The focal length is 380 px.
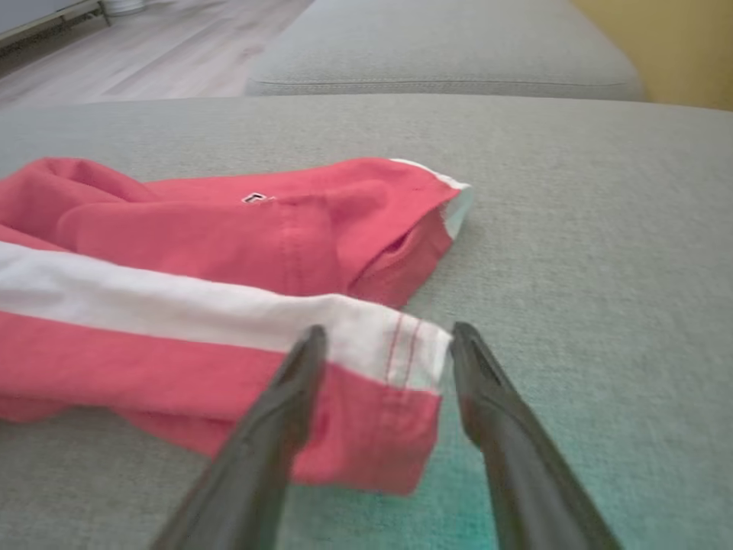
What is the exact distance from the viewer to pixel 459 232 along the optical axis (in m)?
0.185

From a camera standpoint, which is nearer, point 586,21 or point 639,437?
point 639,437

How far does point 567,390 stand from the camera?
0.128m

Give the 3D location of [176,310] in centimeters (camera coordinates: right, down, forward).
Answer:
(-5.7, 1.1, 11.4)

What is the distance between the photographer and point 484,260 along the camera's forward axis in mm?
172

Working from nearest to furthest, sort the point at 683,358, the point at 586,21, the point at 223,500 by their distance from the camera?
the point at 223,500 < the point at 683,358 < the point at 586,21

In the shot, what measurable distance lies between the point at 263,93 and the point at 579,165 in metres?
0.440

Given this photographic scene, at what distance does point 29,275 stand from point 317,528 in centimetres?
12.0

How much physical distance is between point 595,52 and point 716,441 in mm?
557

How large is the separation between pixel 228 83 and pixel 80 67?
94.7cm

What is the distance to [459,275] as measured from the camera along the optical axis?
0.547ft

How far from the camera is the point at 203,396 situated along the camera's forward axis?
107mm

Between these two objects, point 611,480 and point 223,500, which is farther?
point 611,480

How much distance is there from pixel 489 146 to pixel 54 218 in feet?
0.760

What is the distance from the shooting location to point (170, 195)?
195mm

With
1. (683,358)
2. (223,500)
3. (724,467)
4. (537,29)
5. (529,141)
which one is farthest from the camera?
(537,29)

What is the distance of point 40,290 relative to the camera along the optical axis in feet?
0.389

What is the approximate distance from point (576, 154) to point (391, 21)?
454mm

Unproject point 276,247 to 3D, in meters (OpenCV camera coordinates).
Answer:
(-0.032, -0.010, 0.135)

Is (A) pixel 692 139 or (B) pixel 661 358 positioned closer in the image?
(B) pixel 661 358

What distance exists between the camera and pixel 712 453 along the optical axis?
0.110 meters

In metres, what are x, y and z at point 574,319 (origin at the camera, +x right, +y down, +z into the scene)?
(0.084, 0.018, 0.148)

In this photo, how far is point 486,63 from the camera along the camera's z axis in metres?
0.484
